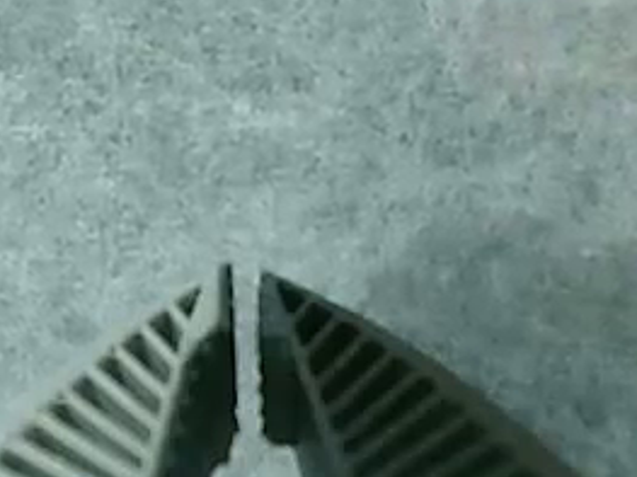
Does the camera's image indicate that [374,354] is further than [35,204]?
No

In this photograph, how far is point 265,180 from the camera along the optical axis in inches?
6.56

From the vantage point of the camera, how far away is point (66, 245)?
17.2cm

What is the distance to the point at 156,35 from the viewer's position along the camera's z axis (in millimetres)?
174

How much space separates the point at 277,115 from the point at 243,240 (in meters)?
0.020

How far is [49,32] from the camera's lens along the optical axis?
17.8cm

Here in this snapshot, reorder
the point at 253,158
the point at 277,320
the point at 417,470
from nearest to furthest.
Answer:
the point at 417,470 → the point at 277,320 → the point at 253,158

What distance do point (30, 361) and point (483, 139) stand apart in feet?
0.252

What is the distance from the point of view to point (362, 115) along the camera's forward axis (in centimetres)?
16.5

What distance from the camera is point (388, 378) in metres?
0.111

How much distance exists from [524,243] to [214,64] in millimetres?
56

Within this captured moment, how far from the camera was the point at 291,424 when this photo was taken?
0.116 meters

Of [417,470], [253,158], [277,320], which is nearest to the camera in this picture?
[417,470]

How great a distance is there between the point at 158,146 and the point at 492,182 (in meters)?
0.052

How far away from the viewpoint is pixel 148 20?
175mm

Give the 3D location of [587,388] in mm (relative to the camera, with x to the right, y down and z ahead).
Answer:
(37, 20, 152)

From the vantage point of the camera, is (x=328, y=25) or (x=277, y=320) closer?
(x=277, y=320)

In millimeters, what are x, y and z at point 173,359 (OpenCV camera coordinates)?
(-15, 12, 112)

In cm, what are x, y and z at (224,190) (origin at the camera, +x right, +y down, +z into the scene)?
(-1.4, -0.7, 16.8)

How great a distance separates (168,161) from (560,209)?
60 mm

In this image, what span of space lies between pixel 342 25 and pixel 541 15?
0.030 m

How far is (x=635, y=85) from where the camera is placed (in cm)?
15.6

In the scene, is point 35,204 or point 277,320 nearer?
point 277,320
